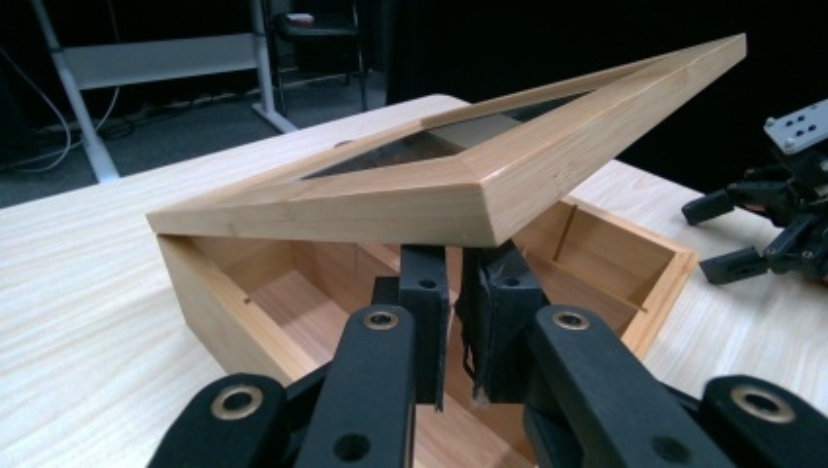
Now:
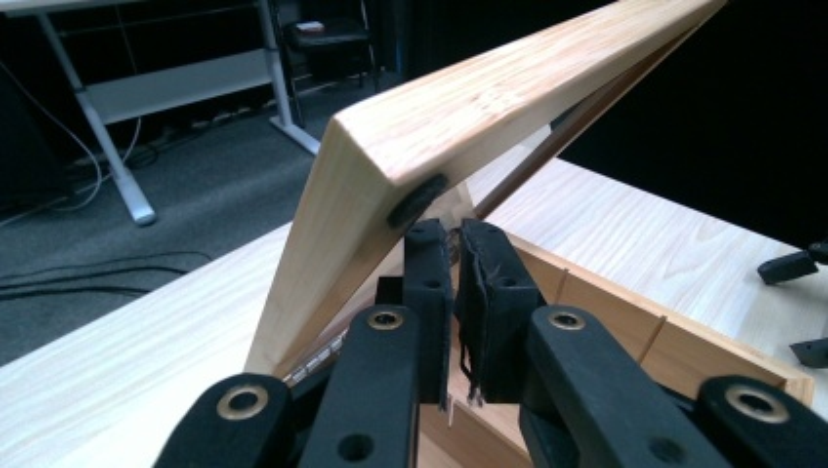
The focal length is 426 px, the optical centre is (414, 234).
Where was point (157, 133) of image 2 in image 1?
[135, 108]
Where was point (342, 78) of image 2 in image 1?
[329, 75]
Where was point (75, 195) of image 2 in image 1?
[41, 159]
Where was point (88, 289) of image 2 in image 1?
hidden
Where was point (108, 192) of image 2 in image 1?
[76, 158]
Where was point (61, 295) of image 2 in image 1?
hidden
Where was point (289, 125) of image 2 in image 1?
[271, 113]
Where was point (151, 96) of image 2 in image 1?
[131, 66]
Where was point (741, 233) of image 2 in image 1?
[673, 187]
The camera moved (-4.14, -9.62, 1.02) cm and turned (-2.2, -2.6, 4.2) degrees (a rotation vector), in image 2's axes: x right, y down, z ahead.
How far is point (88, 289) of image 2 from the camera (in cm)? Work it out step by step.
In image 1: hidden, so can't triangulate
Depth by eye ≈ 124.7 cm
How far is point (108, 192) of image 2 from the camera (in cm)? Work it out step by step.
In image 1: (76, 158)
Lens distortion: small
With the camera's turn undone = (76, 158) rotated by (2.2, 2.6, -4.2) degrees = (99, 168)
Shift in y = 168 − 192 = -24 px
Pixels from centre = 168 − 234 = -66 px
Depth = (focal length × move down − pixels from centre × move ahead) / shift = (426 × (-9.62) − (-66) × 1.02) / (-24) = (-4098.12 − (-67.32)) / (-24) = -4030.8 / (-24) = 168.0 cm
